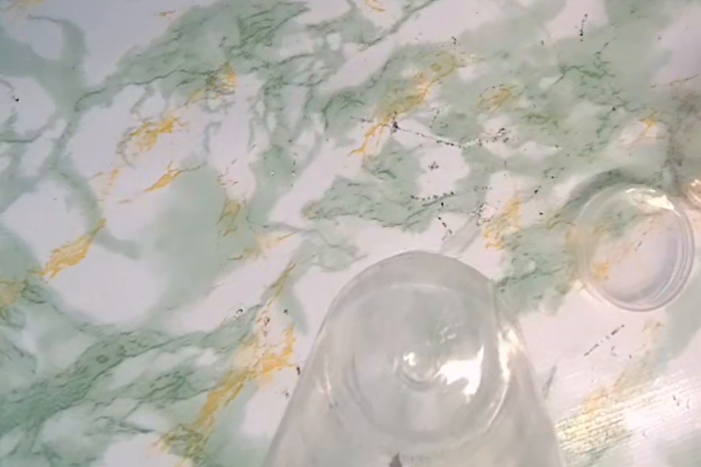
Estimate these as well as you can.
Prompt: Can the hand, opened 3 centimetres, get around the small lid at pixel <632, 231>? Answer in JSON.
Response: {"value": false}

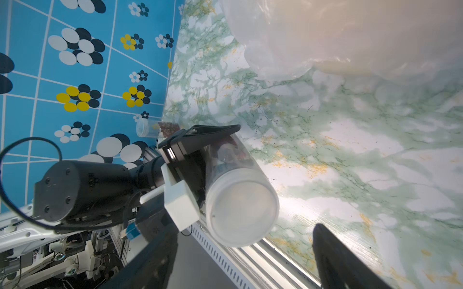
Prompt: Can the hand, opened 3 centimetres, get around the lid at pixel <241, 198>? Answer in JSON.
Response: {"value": false}

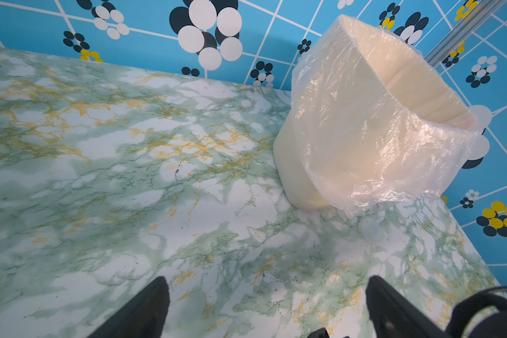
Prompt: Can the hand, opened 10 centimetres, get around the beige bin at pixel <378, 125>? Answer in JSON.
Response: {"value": false}

